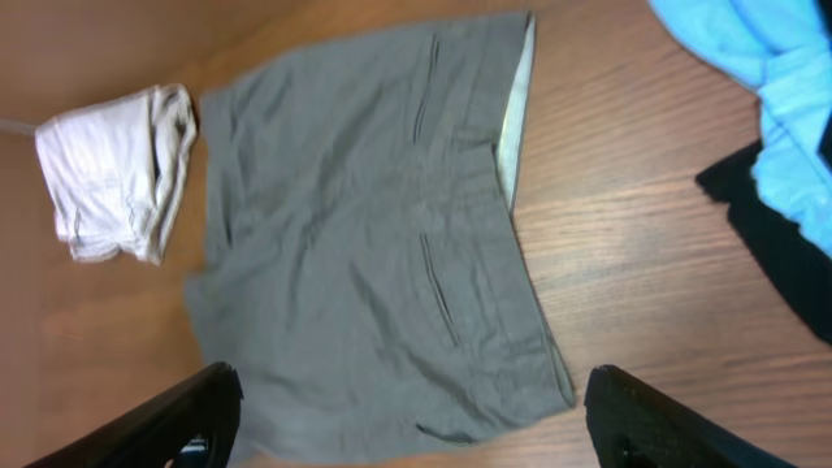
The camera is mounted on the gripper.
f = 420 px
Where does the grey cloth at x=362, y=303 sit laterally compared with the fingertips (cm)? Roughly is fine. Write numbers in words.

Left six centimetres

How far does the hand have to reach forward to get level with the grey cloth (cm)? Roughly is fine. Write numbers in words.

Thirty-six centimetres

